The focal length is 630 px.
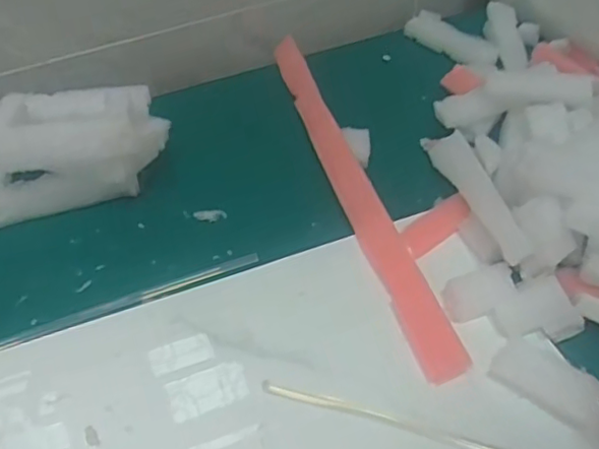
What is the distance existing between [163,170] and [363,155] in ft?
0.619

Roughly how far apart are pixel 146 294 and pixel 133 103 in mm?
167

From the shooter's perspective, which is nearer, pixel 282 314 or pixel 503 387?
pixel 503 387

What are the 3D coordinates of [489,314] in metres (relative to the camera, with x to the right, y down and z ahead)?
(0.136, 0.064, 0.458)

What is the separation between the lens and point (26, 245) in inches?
21.04

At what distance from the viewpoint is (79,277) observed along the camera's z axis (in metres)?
0.514

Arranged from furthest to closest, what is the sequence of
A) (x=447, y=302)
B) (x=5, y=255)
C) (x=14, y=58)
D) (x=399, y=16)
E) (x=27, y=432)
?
(x=399, y=16)
(x=14, y=58)
(x=5, y=255)
(x=447, y=302)
(x=27, y=432)

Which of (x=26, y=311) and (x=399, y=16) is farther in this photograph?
(x=399, y=16)

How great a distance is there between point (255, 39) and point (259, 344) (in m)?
0.388

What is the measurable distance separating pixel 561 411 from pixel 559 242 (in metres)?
0.121

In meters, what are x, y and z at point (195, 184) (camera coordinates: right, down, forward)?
(-0.097, -0.037, 0.581)

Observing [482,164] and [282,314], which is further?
[482,164]

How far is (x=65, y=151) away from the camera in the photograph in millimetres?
502

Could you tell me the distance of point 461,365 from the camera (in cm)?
43.6

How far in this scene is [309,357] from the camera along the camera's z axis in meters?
0.449

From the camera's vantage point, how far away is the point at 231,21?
67.9cm

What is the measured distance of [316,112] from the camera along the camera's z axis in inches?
24.35

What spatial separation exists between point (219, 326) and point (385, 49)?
1.348 ft

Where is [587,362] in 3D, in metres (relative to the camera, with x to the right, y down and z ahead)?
(0.199, 0.096, 0.448)

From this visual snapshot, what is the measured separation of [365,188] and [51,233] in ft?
0.909

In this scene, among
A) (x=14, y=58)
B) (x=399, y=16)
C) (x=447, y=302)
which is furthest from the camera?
(x=399, y=16)

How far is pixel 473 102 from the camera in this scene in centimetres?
58.3

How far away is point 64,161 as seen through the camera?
0.507 metres
